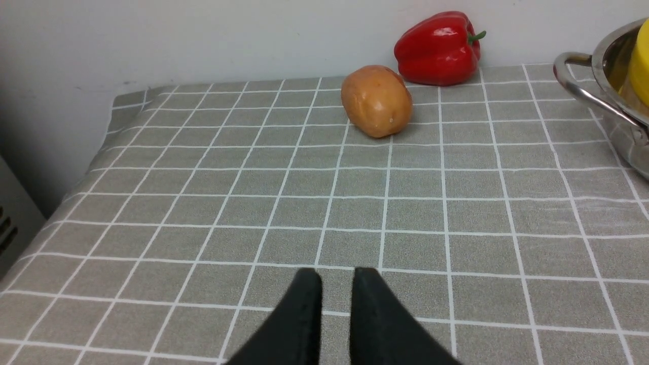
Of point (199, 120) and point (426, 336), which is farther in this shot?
point (199, 120)

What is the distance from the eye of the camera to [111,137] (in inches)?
22.56

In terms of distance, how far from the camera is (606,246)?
31.4 centimetres

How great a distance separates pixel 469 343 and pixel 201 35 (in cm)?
46.7

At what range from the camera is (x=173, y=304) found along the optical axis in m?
0.315

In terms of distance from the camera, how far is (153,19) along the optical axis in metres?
0.554

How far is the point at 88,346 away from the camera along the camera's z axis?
0.971 feet

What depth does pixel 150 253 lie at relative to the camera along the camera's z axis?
1.172ft

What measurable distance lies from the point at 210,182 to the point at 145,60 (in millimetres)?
263

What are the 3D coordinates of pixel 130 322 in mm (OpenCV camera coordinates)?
(-131, 90, 308)

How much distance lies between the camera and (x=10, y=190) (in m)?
0.568

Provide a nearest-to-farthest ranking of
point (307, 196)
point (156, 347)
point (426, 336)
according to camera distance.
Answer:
point (426, 336) → point (156, 347) → point (307, 196)

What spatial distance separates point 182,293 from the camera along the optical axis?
1.059ft

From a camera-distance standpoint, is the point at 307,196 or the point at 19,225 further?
the point at 19,225

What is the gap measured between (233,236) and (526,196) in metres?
0.232

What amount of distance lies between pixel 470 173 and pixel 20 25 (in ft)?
1.890

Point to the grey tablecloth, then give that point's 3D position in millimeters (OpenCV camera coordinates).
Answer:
(457, 212), at (101, 19, 355)

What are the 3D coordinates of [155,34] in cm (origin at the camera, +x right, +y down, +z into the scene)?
(-21.0, -18.9, 56.7)
